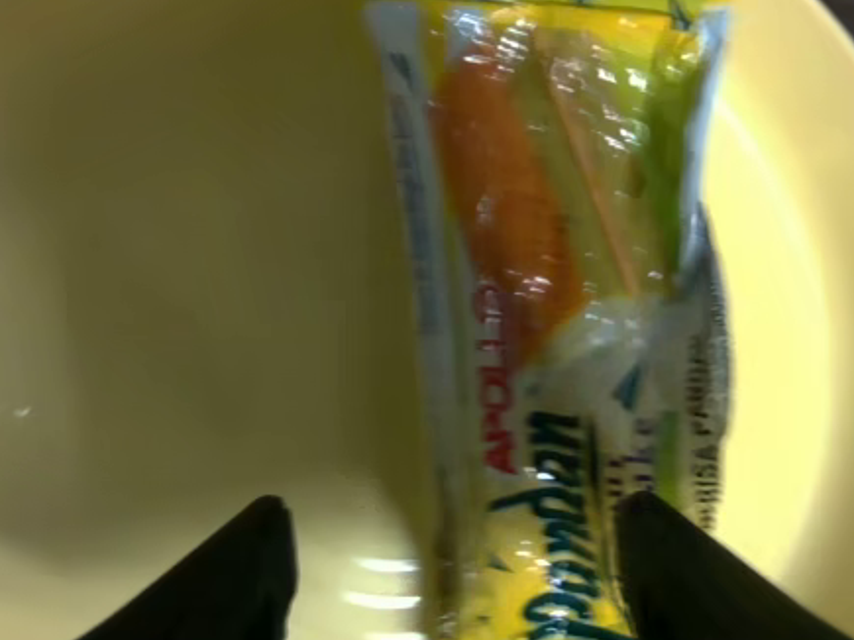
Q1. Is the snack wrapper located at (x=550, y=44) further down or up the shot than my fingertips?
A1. up

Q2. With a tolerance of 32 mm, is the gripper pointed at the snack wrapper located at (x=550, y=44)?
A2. nope

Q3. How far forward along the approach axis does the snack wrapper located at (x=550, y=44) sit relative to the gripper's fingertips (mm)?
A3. 29 mm

